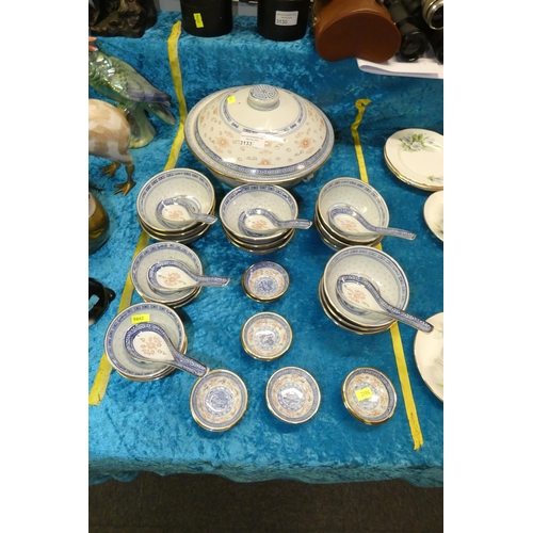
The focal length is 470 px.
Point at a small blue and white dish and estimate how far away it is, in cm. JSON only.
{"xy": [219, 400], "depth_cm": 62.2}
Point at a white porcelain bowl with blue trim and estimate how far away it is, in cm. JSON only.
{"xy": [259, 135], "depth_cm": 72.2}
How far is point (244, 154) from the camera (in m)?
0.725
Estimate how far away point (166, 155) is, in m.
0.852
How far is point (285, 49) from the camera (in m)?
0.794
